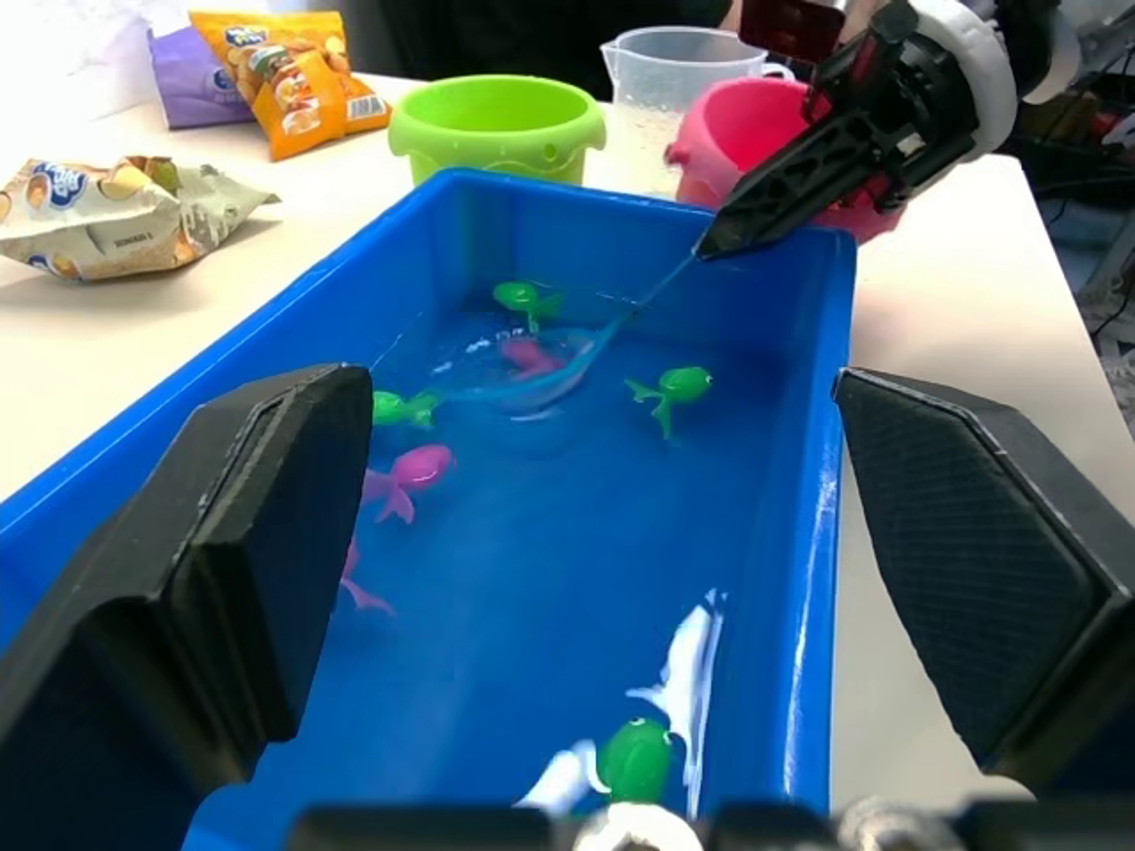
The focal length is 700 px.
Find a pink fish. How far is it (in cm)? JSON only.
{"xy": [415, 470], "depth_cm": 26.2}
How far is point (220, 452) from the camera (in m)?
0.066
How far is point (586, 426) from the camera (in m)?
0.289
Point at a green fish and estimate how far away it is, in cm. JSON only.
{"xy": [518, 296], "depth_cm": 34.4}
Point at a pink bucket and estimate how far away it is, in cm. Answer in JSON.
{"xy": [742, 119], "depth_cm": 36.2}
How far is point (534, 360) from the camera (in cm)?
32.5
